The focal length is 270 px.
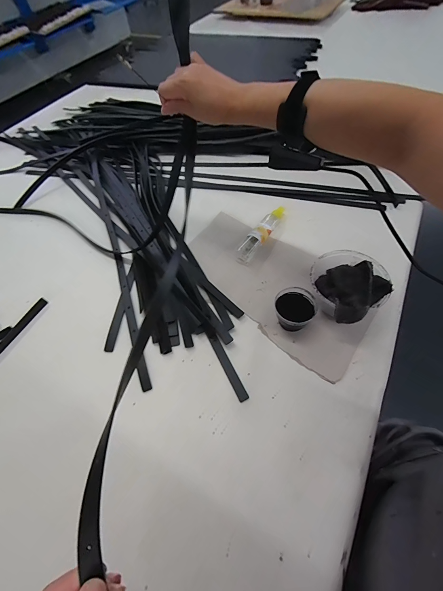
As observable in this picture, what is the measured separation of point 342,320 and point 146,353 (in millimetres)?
298

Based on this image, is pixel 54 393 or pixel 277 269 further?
pixel 277 269

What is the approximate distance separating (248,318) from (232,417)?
6.18 inches

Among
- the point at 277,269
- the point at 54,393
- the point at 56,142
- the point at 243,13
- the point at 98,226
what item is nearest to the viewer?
the point at 54,393

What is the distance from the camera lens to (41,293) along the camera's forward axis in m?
0.531

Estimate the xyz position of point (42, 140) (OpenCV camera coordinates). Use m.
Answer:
(-0.552, -0.476, 0.841)

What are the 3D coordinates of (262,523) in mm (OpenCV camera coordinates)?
(47, 260, 311)

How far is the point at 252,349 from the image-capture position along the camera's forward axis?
42.7 cm

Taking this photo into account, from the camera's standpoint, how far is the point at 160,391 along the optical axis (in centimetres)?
40.3

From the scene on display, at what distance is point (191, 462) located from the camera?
1.143 feet

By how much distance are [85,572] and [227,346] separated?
289mm

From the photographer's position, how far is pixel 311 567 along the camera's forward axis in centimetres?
28.6

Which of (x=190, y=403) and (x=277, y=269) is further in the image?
(x=277, y=269)

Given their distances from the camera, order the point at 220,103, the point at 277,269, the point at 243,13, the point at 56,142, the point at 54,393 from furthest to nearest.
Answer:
1. the point at 243,13
2. the point at 56,142
3. the point at 277,269
4. the point at 54,393
5. the point at 220,103

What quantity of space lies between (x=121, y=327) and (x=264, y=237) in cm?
31.5

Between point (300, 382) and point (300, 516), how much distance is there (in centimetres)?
15.3

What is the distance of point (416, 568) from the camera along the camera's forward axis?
0.192m

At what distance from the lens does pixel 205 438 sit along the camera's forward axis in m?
0.364

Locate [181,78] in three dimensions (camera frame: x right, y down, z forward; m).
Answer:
(-0.052, -0.282, 0.354)

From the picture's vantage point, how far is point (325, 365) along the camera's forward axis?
40.5cm

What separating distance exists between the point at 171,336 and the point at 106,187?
46.2cm

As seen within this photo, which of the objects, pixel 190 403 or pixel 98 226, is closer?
pixel 190 403

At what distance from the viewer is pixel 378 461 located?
38.1 cm
